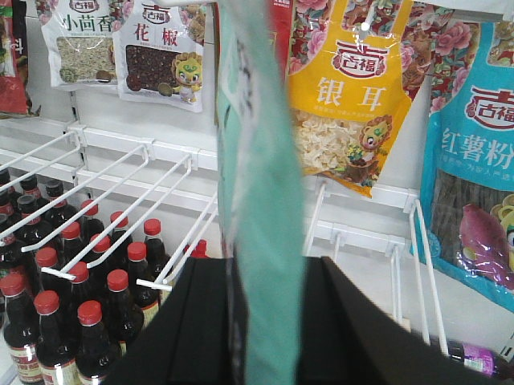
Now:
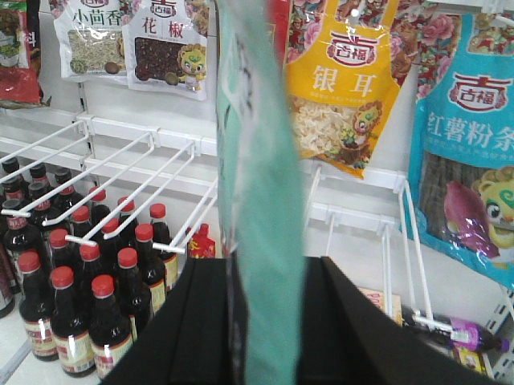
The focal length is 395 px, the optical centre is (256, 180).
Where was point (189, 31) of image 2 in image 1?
[184, 39]
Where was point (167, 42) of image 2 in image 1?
[160, 50]
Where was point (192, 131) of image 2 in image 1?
[189, 143]
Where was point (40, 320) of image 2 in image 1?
[26, 345]
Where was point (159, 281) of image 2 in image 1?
[153, 303]
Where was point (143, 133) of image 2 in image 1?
[137, 145]
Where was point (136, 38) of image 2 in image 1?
[128, 46]
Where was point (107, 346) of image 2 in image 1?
[94, 377]
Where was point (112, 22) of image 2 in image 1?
[103, 28]
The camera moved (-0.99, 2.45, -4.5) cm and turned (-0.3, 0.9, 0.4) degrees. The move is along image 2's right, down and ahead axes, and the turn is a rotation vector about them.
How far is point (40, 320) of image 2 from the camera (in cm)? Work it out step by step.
Same point in image 1: (26, 345)
Lens distortion: small
Corrected for the turn = (26, 345) rotated by (0.3, -0.9, -0.4) degrees = (19, 346)
Parallax in y = 346 - 320 = 26 px
Pixels from centre = 346 - 180 = 166 px
Depth = (focal length * move down - pixels from centre * move ahead) / parallax = (395 * 2.45 - 166 * (-4.5)) / 26 = (967.75 - (-747)) / 26 = 1714.75 / 26 = 66.0 cm
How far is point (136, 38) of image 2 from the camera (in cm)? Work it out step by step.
Same point in image 1: (128, 46)
Lens distortion: small
Corrected for the turn = (128, 46) rotated by (0.3, -0.9, -0.4) degrees = (120, 44)
Parallax in x = 120 - 136 = -16 px
Pixels from centre = 120 - 256 = -136 px
Depth = (focal length * move right - pixels from centre * move ahead) / parallax = (395 * (-0.99) - (-136) * (-4.5)) / (-16) = (-391.05 - 612) / (-16) = -1003.05 / (-16) = 62.7 cm
